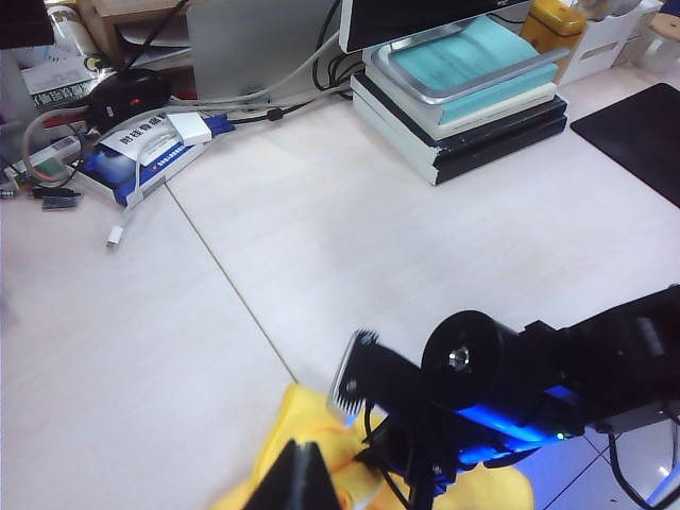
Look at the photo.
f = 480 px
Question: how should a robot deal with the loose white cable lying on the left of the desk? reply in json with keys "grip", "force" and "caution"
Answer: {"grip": "pinch just behind the connector", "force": "light", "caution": "lift slowly and don't yank, since it may be attached to other things"}

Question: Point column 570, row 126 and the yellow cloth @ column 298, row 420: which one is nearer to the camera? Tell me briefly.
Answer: The yellow cloth @ column 298, row 420 sits closer.

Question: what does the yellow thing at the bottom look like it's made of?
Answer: soft fabric, maybe towel-like

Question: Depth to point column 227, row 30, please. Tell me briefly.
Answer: Its depth is about 25.3 in.

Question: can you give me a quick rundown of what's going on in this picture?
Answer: a dark robot arm with a glowing blue light is reaching over a pale desk, with its gripper down at something yellow and soft. along the back there's a monitor, a stack of boxes or books with a teal item on top, and a tangle of cables and small boxes. a flat black pad lies over on the right.

